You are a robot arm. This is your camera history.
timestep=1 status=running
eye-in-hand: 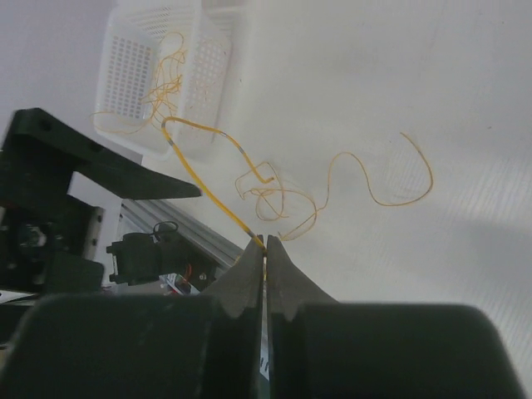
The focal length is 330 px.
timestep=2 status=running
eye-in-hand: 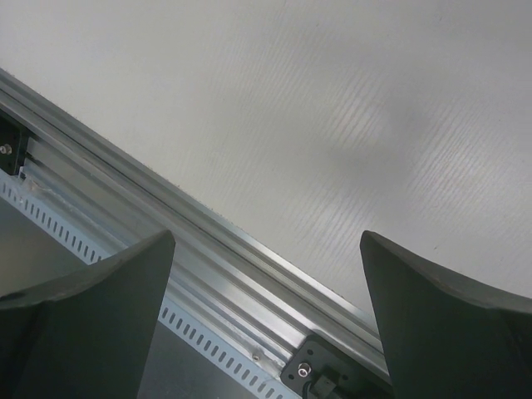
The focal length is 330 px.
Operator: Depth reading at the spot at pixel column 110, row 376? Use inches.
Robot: Approximately 3.7 inches.
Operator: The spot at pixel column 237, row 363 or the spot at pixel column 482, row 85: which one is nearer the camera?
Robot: It looks like the spot at pixel column 482, row 85 is nearer.
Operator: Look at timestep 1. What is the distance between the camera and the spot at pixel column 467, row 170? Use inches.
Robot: 13.0 inches, roughly.
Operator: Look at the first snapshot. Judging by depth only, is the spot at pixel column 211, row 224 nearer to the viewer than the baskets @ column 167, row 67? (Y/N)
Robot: Y
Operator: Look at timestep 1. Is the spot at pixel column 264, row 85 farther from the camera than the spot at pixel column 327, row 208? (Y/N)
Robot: Y
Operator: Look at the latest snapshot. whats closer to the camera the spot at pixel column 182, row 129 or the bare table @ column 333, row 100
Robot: That would be the bare table @ column 333, row 100.
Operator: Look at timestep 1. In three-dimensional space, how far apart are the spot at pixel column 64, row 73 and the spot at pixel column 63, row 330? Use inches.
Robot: The distance is about 32.0 inches.
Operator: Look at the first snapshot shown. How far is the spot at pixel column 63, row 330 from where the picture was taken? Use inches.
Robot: It's about 1.2 inches away.
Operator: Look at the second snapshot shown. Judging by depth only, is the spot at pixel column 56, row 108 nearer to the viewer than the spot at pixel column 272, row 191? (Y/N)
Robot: N
